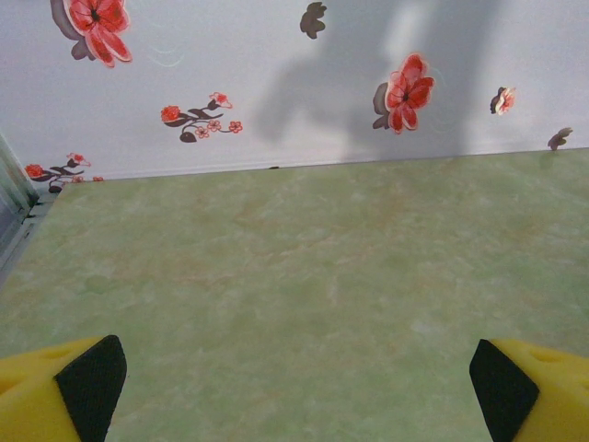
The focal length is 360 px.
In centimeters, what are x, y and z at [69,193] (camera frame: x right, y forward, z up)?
(-35.1, 55.9, 4.2)

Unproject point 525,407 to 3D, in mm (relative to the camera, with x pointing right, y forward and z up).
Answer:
(47, 73, -38)

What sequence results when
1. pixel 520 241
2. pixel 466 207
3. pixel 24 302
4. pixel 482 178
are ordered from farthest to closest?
1. pixel 482 178
2. pixel 466 207
3. pixel 520 241
4. pixel 24 302

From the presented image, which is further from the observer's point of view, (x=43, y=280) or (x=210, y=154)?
(x=210, y=154)

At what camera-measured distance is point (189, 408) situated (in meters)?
0.325

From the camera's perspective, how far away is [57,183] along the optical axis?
581 millimetres

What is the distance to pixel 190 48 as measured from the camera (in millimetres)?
466

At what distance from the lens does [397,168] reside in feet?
1.936

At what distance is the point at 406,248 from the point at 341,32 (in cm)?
29.2

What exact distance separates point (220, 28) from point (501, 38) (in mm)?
379

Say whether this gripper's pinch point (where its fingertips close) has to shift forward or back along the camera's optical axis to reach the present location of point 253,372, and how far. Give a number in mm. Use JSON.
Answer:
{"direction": "forward", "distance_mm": 253}

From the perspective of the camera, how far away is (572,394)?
0.063 m

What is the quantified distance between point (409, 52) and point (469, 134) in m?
0.184

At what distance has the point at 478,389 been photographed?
9.1cm

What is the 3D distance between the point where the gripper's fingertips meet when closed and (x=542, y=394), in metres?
0.054

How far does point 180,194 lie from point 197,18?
9.53 inches

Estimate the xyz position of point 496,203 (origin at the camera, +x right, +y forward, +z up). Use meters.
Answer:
(0.294, 0.522, 0.026)

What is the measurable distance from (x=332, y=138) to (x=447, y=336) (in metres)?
0.334

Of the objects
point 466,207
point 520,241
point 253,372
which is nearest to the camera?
point 253,372

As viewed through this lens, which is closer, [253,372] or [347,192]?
[253,372]

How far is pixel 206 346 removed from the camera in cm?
36.9

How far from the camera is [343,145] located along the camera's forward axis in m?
0.582

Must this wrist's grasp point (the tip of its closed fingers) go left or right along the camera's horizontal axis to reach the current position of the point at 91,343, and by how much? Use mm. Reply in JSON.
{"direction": "left", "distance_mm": 48}

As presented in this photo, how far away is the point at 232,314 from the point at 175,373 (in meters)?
0.081

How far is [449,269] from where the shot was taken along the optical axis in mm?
436

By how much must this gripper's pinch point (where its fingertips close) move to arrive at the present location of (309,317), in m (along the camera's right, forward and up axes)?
(0.015, 0.297, -0.075)

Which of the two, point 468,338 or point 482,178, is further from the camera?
point 482,178
